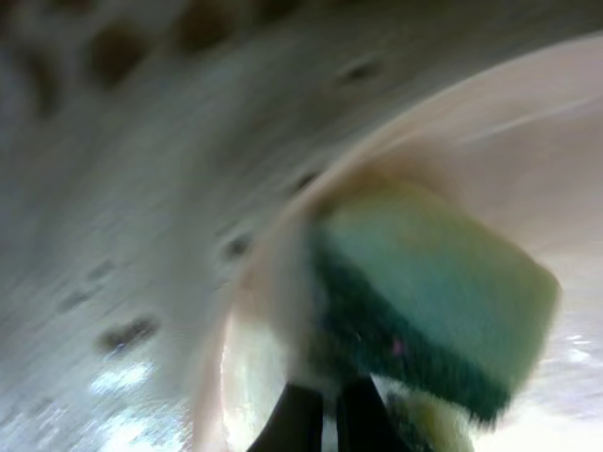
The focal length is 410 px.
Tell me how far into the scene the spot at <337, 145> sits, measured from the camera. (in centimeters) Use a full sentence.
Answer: The camera sees the spot at <337, 145> at a depth of 8.6 cm.
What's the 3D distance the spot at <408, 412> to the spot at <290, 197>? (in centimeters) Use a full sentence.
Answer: A string stretched from the spot at <408, 412> to the spot at <290, 197> would measure 5.8 cm.
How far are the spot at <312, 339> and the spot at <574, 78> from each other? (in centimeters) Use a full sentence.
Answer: Measured in 3D, the distance from the spot at <312, 339> to the spot at <574, 78> is 7.8 cm.
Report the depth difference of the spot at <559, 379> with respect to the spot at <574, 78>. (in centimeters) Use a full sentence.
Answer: Depth-wise, the spot at <559, 379> exceeds the spot at <574, 78> by 2.4 cm.
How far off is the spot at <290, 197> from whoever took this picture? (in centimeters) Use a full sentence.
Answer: Relative to the camera, the spot at <290, 197> sits at a depth of 8.9 cm.
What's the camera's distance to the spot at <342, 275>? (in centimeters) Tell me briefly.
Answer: The scene depth at the spot at <342, 275> is 8.7 cm.
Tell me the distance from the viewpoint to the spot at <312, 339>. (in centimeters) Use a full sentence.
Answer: The camera is separated from the spot at <312, 339> by 8.9 cm.
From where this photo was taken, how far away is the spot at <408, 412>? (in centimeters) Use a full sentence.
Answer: Seen from the camera, the spot at <408, 412> lies at a depth of 9.4 cm.
